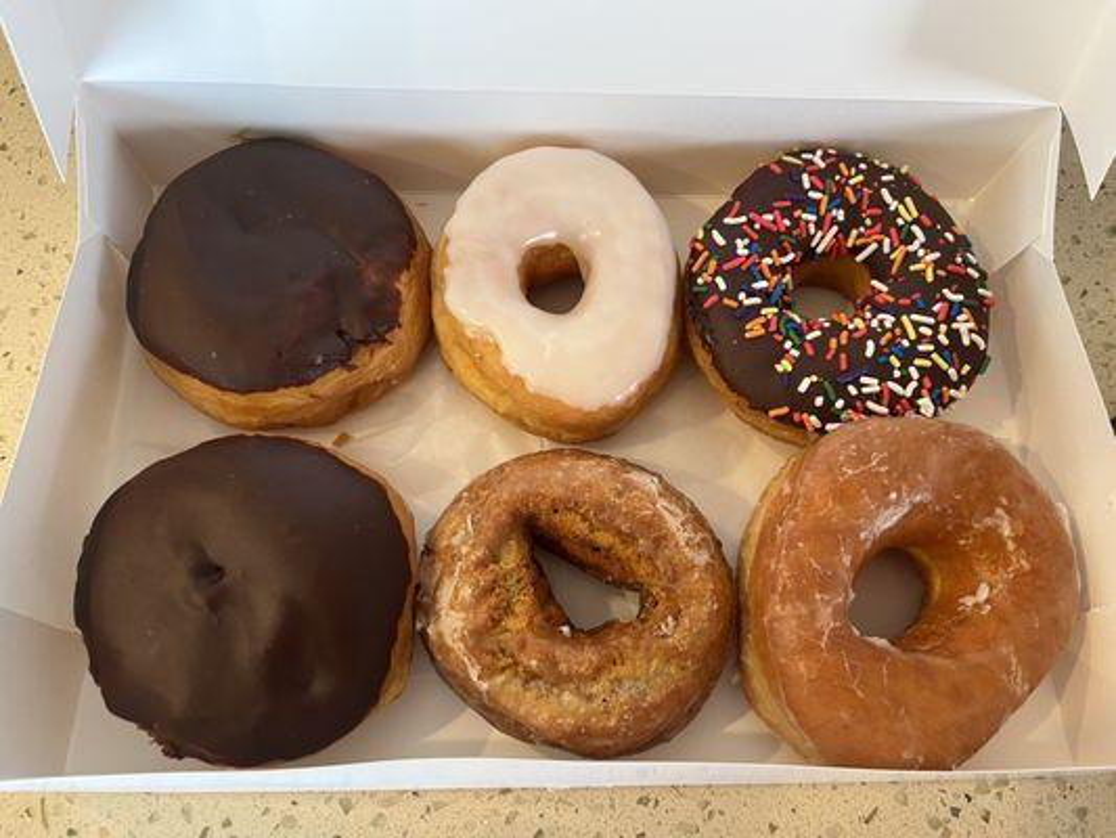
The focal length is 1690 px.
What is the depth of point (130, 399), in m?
0.513
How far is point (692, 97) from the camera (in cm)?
49.9
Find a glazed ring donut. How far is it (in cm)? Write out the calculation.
Position in the image: (962, 610)
Opposite edges: (815, 761), (983, 434)
Apparent size = √((983 - 815)² + (761 - 434)²) = 368 px
Physical size ≈ 9.9 cm
Distance from the camera = focal length · physical size / apparent size = 1690 · 9.9 / 368 = 45.5 cm
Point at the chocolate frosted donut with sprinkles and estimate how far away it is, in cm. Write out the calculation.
Position in the image: (846, 258)
Opposite edges: (685, 271), (987, 323)
Apparent size = √((987 - 685)² + (323 - 271)²) = 306 px
Physical size ≈ 8.9 cm
Distance from the camera = focal length · physical size / apparent size = 1690 · 8.9 / 306 = 49.2 cm
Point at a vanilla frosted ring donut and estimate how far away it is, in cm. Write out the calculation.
Position in the image: (528, 252)
Opposite edges: (539, 149), (576, 440)
Apparent size = √((576 - 539)² + (440 - 149)²) = 293 px
Physical size ≈ 8.5 cm
Distance from the camera = focal length · physical size / apparent size = 1690 · 8.5 / 293 = 49.0 cm
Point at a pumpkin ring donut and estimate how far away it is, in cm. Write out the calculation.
Position in the image: (537, 635)
Opposite edges: (436, 526), (712, 681)
Apparent size = √((712 - 436)² + (681 - 526)²) = 317 px
Physical size ≈ 8.6 cm
Distance from the camera = focal length · physical size / apparent size = 1690 · 8.6 / 317 = 45.8 cm
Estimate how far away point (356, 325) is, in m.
0.485
